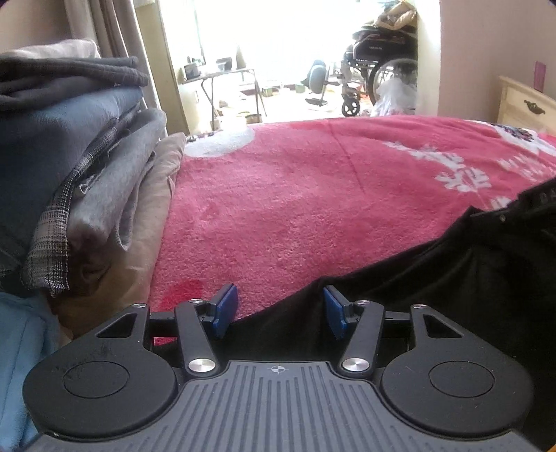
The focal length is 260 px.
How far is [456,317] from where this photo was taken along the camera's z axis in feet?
0.417

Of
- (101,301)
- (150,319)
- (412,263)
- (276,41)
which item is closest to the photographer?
(150,319)

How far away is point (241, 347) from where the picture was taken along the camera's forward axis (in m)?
0.128

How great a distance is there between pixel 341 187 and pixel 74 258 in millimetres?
224

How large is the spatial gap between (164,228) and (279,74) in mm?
2582

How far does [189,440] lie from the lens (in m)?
0.037

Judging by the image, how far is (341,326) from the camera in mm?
96

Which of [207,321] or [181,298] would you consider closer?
[207,321]

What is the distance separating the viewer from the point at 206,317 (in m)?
0.097

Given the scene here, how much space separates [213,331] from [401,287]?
0.387ft

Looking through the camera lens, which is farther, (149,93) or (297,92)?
(297,92)

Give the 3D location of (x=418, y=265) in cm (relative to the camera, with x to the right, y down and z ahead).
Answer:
(9.1, 2.4, 15.3)

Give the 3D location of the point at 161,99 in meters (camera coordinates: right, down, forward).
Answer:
(-0.745, -0.813, 1.367)

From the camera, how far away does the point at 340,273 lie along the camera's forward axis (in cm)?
17.0

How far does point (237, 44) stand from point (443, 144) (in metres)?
1.712

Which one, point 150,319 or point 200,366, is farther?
point 150,319

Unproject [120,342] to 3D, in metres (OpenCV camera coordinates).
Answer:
(-0.049, 0.035, 0.064)

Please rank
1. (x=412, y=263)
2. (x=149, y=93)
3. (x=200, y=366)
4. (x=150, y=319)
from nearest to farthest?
(x=200, y=366), (x=150, y=319), (x=412, y=263), (x=149, y=93)

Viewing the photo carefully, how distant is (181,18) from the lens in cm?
133.2

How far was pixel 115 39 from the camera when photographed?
2.480 ft

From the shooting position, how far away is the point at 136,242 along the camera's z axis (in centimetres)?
16.4

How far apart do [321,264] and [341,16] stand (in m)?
2.827

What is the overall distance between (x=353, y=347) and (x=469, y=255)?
0.482ft
